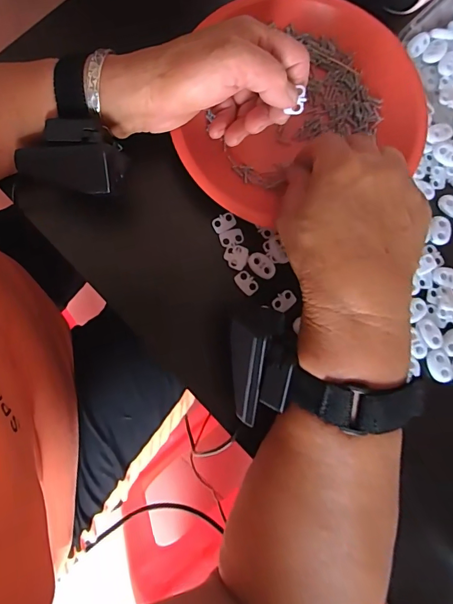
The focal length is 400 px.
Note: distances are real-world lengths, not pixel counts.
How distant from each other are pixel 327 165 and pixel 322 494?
182 millimetres

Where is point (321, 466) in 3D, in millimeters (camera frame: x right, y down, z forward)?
(45, 81, 254)

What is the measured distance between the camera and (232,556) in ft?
0.956

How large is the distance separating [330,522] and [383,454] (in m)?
0.045

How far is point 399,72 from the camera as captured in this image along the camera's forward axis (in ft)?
1.029

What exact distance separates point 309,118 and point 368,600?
0.306 meters

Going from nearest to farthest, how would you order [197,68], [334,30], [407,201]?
[197,68] < [407,201] < [334,30]

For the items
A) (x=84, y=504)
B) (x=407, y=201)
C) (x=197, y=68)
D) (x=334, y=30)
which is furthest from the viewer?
(x=84, y=504)

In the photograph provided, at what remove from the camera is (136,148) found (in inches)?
12.82

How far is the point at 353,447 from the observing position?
0.251 m

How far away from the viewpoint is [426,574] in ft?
1.192

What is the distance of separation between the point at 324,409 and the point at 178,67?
20.5 centimetres

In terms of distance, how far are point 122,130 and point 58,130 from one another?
0.045 m

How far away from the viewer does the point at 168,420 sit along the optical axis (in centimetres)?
39.2

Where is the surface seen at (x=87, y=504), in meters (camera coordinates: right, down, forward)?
(-0.131, 0.170, 0.384)

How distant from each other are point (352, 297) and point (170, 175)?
0.187 m

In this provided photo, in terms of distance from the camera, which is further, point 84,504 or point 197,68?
point 84,504

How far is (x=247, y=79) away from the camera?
209mm

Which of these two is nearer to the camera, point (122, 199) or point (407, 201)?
point (407, 201)

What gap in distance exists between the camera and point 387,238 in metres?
0.239

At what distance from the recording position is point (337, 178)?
0.771 ft

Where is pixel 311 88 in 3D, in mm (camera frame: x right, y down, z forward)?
(69, -183, 318)
